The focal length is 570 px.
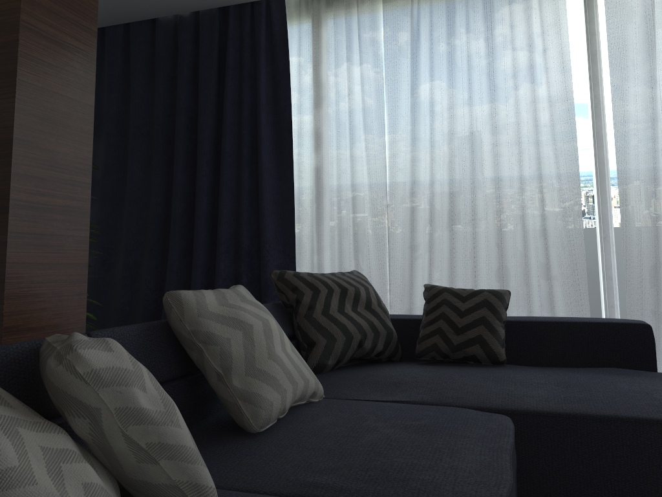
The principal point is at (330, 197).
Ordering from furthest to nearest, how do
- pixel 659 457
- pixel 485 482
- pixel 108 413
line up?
1. pixel 659 457
2. pixel 485 482
3. pixel 108 413

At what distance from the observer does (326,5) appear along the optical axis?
12.7ft

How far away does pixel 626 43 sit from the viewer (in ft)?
10.4

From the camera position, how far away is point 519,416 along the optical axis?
71.1 inches

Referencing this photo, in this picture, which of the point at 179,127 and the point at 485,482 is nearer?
the point at 485,482

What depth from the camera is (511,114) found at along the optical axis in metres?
3.39

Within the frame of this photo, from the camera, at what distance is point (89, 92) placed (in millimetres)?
2749

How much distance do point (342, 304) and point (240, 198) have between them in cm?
146

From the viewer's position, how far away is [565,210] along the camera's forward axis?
3214mm

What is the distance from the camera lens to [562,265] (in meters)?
3.22

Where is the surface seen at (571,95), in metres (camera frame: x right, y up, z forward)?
(1.38, 0.58, 3.27)

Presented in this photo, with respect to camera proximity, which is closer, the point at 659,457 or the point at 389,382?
the point at 659,457

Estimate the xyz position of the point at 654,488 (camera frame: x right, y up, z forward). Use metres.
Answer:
(0.95, -0.85, 1.67)

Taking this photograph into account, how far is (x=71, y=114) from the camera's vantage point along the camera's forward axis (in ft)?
8.63

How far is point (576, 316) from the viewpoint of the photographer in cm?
315

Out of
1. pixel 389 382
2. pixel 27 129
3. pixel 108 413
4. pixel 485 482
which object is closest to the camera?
pixel 108 413

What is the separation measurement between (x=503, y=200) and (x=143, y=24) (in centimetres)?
283

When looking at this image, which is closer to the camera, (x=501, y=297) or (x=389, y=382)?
(x=389, y=382)

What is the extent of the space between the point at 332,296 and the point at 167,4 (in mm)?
2496

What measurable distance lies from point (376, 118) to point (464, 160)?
2.01ft

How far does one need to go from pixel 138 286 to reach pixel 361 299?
200 cm

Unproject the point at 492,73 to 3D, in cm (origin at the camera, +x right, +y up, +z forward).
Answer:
(96, 74, 339)

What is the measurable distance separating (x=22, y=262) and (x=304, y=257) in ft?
5.74
